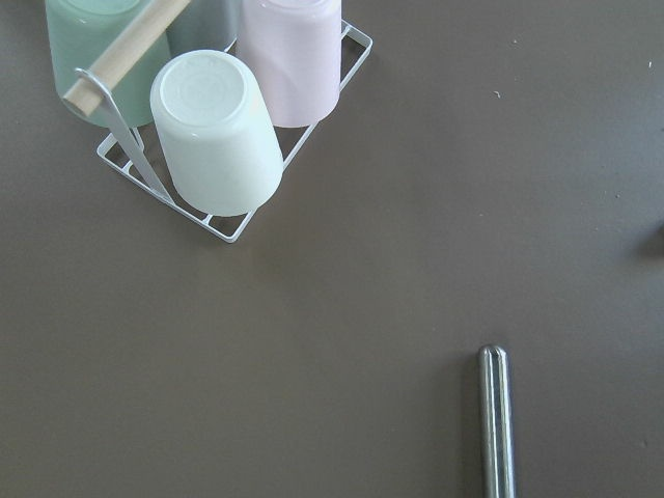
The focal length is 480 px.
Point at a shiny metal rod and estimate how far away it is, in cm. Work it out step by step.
Location: (494, 372)
Edges: (482, 422), (511, 421)
Apparent span = √((511 - 482)² + (422 - 421)²) = 29 px
Actual span ≈ 2.2 cm
Depth = focal length · actual span / apparent span = 480 · 2.2 / 29 = 36.4 cm
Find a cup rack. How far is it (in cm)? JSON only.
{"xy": [122, 137], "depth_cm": 28.8}
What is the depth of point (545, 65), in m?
0.47
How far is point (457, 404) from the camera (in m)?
0.39
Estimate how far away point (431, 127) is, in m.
0.45
